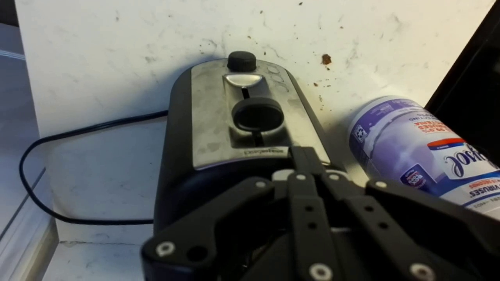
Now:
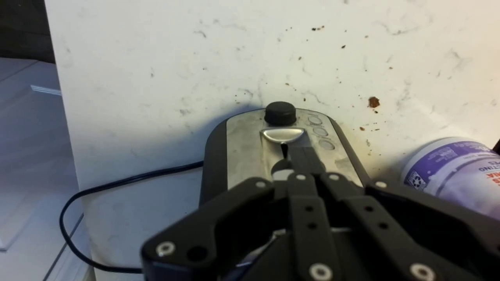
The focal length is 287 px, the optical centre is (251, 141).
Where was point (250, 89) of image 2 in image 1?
[214, 39]
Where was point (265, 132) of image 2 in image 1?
[228, 76]
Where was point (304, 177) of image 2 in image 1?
on the gripper
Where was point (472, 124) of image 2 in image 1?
[408, 84]
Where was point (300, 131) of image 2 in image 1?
[259, 77]
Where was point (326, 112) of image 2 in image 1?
[284, 66]
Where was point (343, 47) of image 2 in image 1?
[300, 3]
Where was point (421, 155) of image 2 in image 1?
[365, 111]
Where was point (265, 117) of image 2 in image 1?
[228, 64]
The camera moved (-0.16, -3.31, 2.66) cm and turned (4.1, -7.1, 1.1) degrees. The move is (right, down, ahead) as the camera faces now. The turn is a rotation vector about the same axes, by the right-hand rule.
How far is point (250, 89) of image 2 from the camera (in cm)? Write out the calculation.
Same point in image 1: (214, 39)
Lens distortion: small
With the camera's turn undone = (214, 39) rotated by (-4.1, 7.1, -1.1) degrees = (249, 63)
Disparity in y = 63 - 89 = -26 px
Pixels from centre = 63 - 141 = -78 px
Depth = (focal length × move down - pixels from centre × move ahead) / disparity = (287 × (-3.31) - (-78) × 2.66) / (-26) = (-949.97 - (-207.48)) / (-26) = -742.49 / (-26) = 28.6 cm
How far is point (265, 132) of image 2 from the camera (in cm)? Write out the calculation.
Same point in image 1: (228, 76)
Lens distortion: small
With the camera's turn undone = (228, 76) rotated by (-4.1, 7.1, -1.1) degrees = (263, 98)
Disparity in y = 98 - 132 = -34 px
Pixels from centre = 98 - 141 = -43 px
Depth = (focal length × move down - pixels from centre × move ahead) / disparity = (287 × (-3.31) - (-43) × 2.66) / (-34) = (-949.97 - (-114.38)) / (-34) = -835.59 / (-34) = 24.6 cm
